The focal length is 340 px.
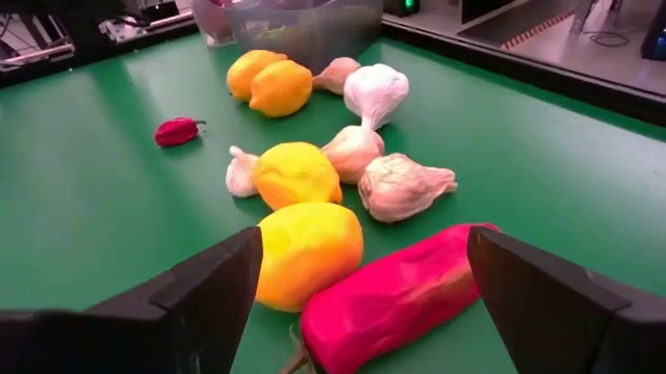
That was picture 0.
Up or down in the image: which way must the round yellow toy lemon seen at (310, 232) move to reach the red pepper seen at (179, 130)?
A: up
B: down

A

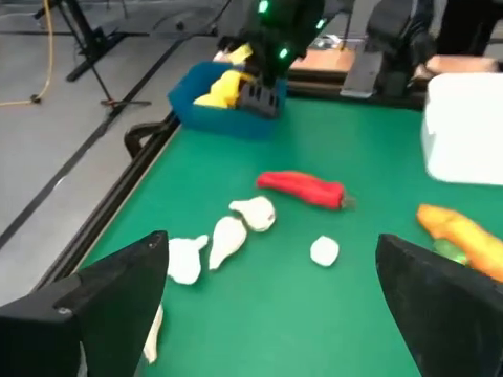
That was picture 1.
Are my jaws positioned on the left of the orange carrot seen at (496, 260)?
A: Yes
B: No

A

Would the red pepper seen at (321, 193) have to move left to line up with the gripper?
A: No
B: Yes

B

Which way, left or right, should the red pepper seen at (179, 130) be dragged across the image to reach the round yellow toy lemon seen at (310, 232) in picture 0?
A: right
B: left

A

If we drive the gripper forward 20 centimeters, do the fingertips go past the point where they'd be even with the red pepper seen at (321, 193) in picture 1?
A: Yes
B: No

B

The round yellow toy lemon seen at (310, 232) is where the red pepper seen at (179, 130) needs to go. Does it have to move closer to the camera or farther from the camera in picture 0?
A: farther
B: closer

B

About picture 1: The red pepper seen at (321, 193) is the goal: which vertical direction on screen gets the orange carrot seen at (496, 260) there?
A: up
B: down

A

